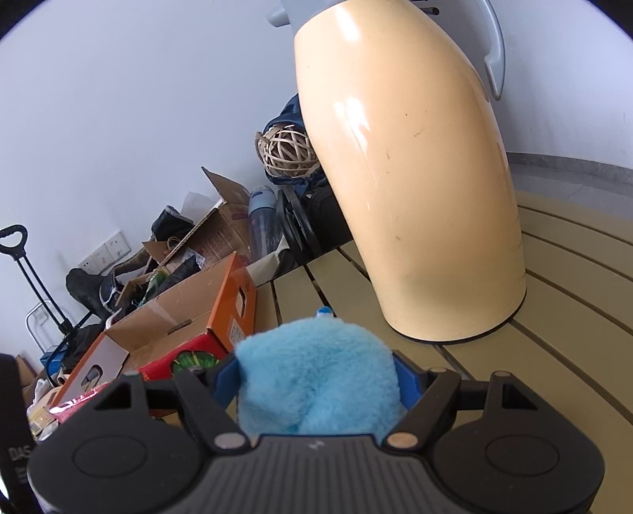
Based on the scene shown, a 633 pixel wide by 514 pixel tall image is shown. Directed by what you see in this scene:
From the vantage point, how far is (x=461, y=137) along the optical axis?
5.30 inches

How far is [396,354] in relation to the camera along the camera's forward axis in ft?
0.405

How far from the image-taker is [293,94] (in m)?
0.854

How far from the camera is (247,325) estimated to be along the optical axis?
33.8cm

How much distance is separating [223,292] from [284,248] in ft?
0.746

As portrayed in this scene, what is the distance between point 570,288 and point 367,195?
0.188m

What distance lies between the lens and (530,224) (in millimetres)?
276

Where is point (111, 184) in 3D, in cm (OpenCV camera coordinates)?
(-74.7, -36.5, 82.3)

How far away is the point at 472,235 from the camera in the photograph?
16.1 centimetres

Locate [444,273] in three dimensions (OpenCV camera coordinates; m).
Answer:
(0.081, -0.008, 0.176)

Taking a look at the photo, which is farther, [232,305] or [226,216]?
[226,216]

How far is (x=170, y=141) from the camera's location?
828 mm

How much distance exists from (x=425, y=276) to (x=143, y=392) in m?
0.170

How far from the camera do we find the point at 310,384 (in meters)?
0.107

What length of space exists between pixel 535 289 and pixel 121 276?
3.568 ft

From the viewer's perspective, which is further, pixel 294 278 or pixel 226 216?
pixel 226 216

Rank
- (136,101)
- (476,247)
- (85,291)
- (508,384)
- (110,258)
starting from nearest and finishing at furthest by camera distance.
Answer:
(508,384) → (476,247) → (136,101) → (85,291) → (110,258)

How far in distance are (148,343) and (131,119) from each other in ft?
2.701

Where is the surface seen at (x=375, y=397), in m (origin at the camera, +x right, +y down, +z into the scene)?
(0.021, 0.042, 0.104)

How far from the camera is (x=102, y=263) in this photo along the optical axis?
35.77 inches

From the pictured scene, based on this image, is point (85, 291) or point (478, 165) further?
point (85, 291)

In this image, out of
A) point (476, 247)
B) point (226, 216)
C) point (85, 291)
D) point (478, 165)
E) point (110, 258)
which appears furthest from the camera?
point (110, 258)

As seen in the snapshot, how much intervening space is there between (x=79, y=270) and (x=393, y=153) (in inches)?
47.09
